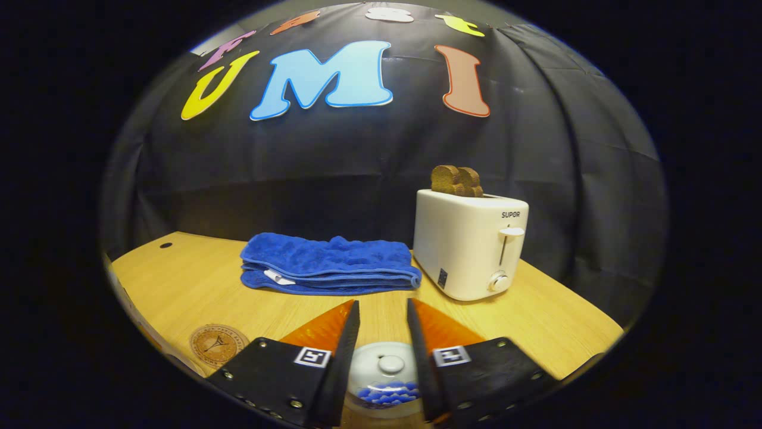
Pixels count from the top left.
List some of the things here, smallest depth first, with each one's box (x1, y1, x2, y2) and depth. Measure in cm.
- white toaster: [413, 189, 529, 301], 21.2 cm
- bread slice: [458, 167, 483, 197], 28.3 cm
- blue towel: [241, 233, 421, 296], 28.7 cm
- bread slice: [431, 165, 466, 196], 29.7 cm

